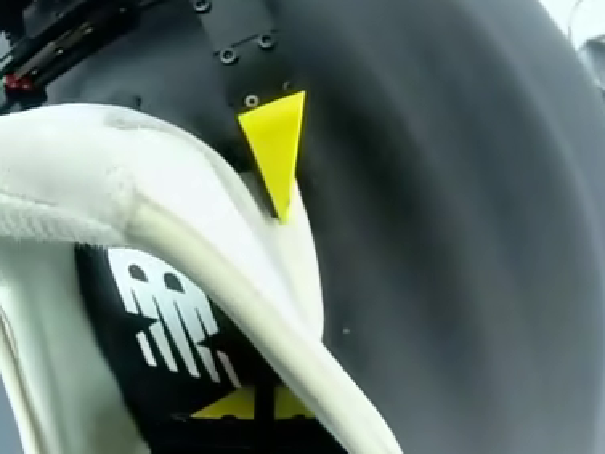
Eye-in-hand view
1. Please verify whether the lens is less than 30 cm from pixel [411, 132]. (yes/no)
Yes.
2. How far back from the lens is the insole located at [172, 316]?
9.6 cm.
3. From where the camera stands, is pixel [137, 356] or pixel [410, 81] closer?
Pixel [137, 356].
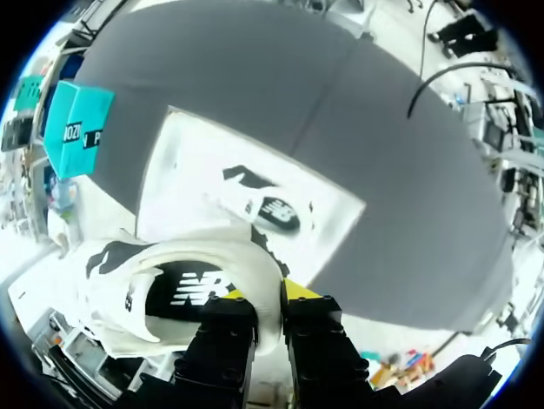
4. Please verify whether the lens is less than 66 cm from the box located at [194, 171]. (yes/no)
Yes.
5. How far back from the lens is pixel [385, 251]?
39.0 cm.
